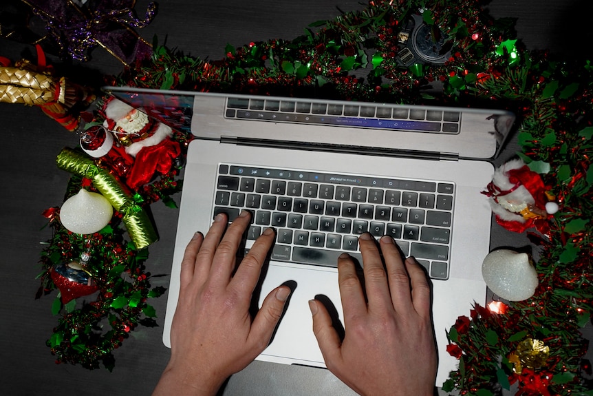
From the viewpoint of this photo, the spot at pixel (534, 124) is 59 centimetres away.
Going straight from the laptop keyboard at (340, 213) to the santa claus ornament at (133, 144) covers 26 centimetres.
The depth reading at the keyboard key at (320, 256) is 60 centimetres.
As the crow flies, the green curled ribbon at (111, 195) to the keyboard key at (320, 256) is 26 centimetres.
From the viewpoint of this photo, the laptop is 60 centimetres away.
